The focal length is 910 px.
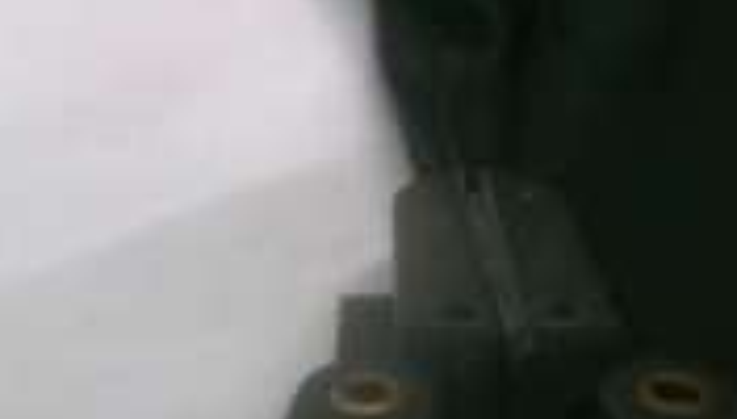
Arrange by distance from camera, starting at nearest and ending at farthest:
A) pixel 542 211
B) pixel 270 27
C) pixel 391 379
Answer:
1. pixel 391 379
2. pixel 542 211
3. pixel 270 27

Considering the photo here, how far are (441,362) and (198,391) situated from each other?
3.5cm

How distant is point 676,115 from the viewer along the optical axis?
14.0cm

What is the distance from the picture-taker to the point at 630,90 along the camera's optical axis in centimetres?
13.7

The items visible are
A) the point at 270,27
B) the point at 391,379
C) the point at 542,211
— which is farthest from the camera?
the point at 270,27

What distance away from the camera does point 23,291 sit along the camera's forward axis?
4.00 inches

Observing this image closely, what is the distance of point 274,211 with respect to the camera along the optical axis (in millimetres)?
112

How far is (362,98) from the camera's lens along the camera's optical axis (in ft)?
0.342

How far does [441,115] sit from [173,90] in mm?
34

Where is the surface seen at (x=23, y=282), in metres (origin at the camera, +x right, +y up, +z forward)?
(-0.038, -0.008, 0.102)

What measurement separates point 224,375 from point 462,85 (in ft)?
0.159

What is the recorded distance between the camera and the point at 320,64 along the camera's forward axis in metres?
0.105

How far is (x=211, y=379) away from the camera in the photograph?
0.103 m

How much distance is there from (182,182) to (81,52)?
21 mm

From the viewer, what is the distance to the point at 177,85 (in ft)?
0.377

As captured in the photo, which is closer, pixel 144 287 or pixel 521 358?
pixel 521 358

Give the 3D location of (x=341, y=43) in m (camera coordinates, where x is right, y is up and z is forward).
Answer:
(-0.003, 0.020, 0.107)

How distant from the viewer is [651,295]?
11.9 cm

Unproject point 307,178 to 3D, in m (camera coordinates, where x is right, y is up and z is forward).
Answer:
(-0.007, 0.004, 0.112)

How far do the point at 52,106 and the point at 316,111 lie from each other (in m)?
0.032

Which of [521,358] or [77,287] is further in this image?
[77,287]

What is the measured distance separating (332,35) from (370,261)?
29 millimetres

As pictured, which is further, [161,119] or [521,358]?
[161,119]
